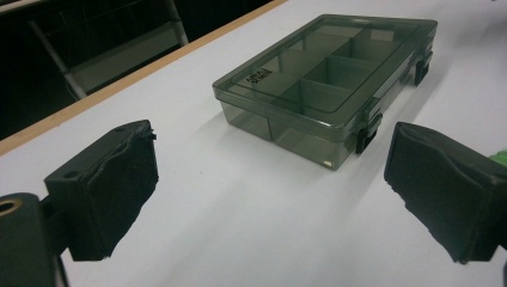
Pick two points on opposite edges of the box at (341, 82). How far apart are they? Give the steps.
True size: about 21.0 cm
Opposite edges: (258, 136), (435, 24)
Size in the image = sqrt((435 - 258)^2 + (136 - 24)^2) = 209 px
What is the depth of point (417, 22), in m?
0.265
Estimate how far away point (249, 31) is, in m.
0.480
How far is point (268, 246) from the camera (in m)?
0.162
